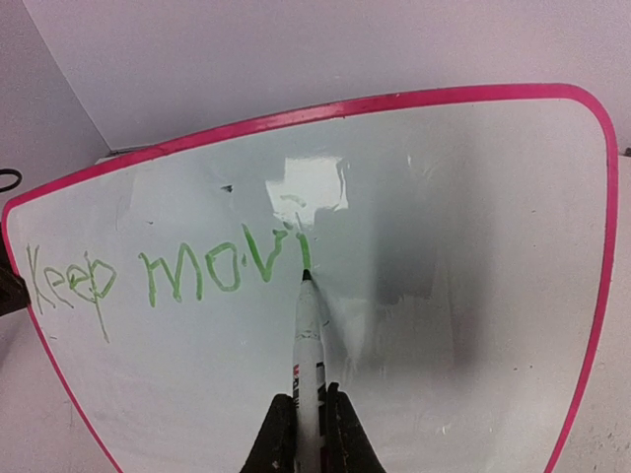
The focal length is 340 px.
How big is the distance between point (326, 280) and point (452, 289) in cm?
5.4

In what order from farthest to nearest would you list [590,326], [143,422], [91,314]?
[143,422] > [91,314] > [590,326]

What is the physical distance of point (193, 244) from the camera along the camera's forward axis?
14.5 cm

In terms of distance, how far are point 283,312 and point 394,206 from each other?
0.07 meters

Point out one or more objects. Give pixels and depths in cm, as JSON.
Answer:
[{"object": "whiteboard", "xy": [463, 296], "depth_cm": 13.4}, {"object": "white marker", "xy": [308, 340], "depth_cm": 11.0}]

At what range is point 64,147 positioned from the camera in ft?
2.15

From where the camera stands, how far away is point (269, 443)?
6.8 centimetres

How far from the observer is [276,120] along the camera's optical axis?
125 millimetres

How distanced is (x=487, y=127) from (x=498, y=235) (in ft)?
0.14

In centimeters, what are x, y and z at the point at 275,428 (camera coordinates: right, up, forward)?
(-0.8, -4.7, 7.4)

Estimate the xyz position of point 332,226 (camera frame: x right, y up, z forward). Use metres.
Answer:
(0.010, 0.004, 0.134)

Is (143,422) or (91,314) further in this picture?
(143,422)

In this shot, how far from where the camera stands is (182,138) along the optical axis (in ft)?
0.43

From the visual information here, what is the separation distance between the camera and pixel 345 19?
41.0 centimetres

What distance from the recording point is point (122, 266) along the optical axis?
0.15m

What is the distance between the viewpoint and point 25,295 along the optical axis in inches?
6.87

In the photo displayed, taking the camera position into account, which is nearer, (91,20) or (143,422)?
(143,422)

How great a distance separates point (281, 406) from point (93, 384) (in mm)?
185
